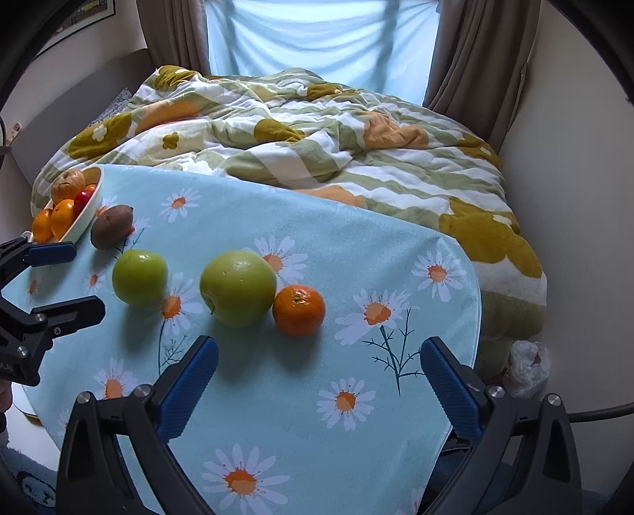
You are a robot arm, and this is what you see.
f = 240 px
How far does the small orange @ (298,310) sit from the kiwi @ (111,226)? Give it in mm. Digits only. 226
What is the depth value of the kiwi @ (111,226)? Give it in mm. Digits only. 191
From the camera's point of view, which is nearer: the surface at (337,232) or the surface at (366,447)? surface at (366,447)
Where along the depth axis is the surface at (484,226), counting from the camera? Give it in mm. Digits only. 353
